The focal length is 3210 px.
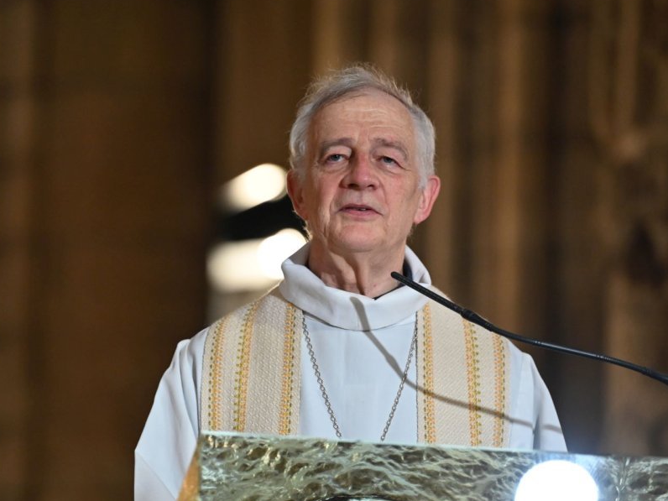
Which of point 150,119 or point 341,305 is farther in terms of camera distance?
point 150,119

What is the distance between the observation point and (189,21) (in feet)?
56.7

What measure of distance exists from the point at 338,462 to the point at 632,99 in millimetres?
5626

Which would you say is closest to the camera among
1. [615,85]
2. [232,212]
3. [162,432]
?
[162,432]

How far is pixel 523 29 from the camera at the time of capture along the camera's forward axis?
11985 mm

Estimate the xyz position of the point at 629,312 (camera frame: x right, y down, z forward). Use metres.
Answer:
(0.92, 0.19, 10.02)

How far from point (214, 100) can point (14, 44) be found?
1129 mm

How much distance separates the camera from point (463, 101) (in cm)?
1238

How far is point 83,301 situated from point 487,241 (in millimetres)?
5185

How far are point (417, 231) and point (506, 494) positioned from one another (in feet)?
25.1

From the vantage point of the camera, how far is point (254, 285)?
1629 centimetres

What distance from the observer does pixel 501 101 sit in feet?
39.6

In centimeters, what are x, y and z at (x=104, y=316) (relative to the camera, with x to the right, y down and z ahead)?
(-119, 34, 1670)

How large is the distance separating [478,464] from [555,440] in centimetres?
222

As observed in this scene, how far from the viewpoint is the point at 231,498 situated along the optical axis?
4.58 metres

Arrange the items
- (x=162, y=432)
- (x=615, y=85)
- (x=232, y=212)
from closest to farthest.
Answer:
(x=162, y=432), (x=615, y=85), (x=232, y=212)

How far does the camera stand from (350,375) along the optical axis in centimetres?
718

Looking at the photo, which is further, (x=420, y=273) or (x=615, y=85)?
(x=615, y=85)

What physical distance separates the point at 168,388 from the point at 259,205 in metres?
9.55

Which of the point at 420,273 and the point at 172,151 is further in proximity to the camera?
the point at 172,151

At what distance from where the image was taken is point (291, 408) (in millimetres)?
7076

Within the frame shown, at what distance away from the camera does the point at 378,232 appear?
6849 mm

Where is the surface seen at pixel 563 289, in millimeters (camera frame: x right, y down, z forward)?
(811, 136, 11348)
